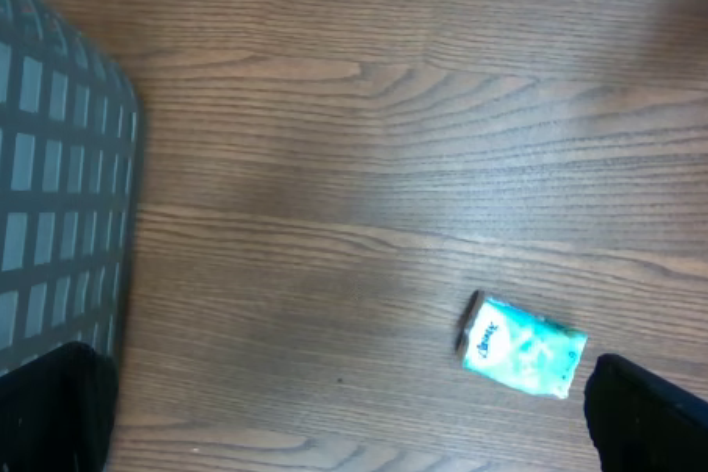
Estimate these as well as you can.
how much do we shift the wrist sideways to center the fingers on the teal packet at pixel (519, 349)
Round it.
5 inches right
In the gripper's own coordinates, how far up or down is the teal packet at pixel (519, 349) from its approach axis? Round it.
7 inches down
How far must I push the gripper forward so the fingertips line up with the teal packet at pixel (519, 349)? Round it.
8 inches
